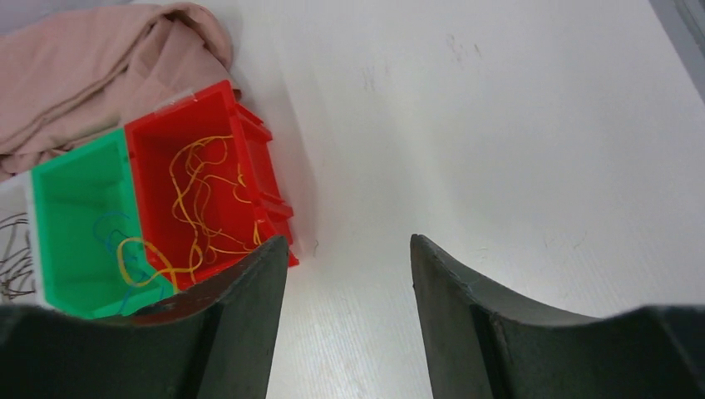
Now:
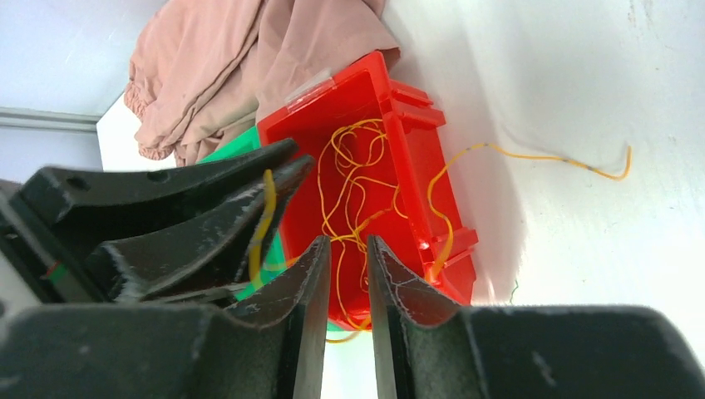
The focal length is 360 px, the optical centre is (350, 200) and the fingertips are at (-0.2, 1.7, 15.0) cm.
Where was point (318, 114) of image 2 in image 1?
[179, 125]
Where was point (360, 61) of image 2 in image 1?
[215, 85]
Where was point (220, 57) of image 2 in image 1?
[86, 77]
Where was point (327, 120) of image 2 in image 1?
[185, 133]
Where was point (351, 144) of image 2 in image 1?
[201, 152]
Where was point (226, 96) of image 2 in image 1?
[85, 111]
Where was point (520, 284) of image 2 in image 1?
[319, 242]
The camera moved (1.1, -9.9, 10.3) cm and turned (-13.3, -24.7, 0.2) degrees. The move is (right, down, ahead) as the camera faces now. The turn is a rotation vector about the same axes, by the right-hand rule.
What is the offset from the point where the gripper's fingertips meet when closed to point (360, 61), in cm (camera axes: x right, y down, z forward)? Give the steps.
Same point in image 1: (215, 85)
Lens distortion: small
Corrected for the turn = (215, 85) rotated by (13.3, 24.7, -0.2) degrees = (371, -5)
Disparity in y = -5 - 61 = -66 px
Pixels from centre = -5 - 200 = -205 px
Depth = (focal length · move down - pixels from centre · move ahead) / disparity = (360 · (-9.9) - (-205) · 10.3) / (-66) = (-3564 - (-2111.5)) / (-66) = -1452.5 / (-66) = 22.0 cm
Right of the camera = (x - centre x) · depth / focal length = (360 - 350) · 22.0 / 360 = 0.6 cm
Down from the camera = (y - centre y) · depth / focal length = (61 - 200) · 22.0 / 360 = -8.5 cm
From the fingertips = (right, down, depth) - fingertips = (0.6, -8.5, 22.0) - (-0.2, 1.7, 15.0) = (0.8, -10.2, 7.0) cm
Between the fingers? no
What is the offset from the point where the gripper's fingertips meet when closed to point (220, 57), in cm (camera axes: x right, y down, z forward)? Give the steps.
Same point in image 1: (86, 77)
Lens distortion: small
Corrected for the turn = (86, 77) rotated by (13.3, 24.7, -0.2) degrees = (262, 9)
Disparity in y = 9 - 57 = -48 px
Pixels from centre = 9 - 200 = -191 px
Depth = (focal length · move down - pixels from centre · move ahead) / disparity = (360 · (-9.9) - (-191) · 10.3) / (-48) = (-3564 - (-1967.3)) / (-48) = -1596.7 / (-48) = 33.3 cm
Right of the camera = (x - centre x) · depth / focal length = (220 - 350) · 33.3 / 360 = -12.0 cm
Down from the camera = (y - centre y) · depth / focal length = (57 - 200) · 33.3 / 360 = -13.2 cm
From the fingertips = (right, down, depth) - fingertips = (-12.0, -13.2, 33.3) - (-0.2, 1.7, 15.0) = (-11.8, -14.9, 18.3) cm
Between the fingers? no
